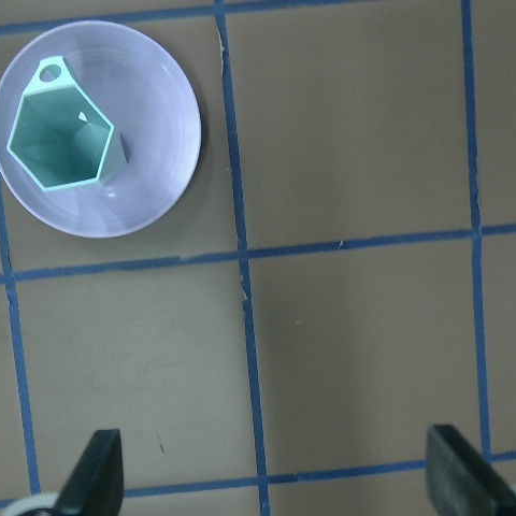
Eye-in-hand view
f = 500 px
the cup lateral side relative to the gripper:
left
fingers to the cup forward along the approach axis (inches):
13
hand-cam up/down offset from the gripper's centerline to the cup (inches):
up: 5
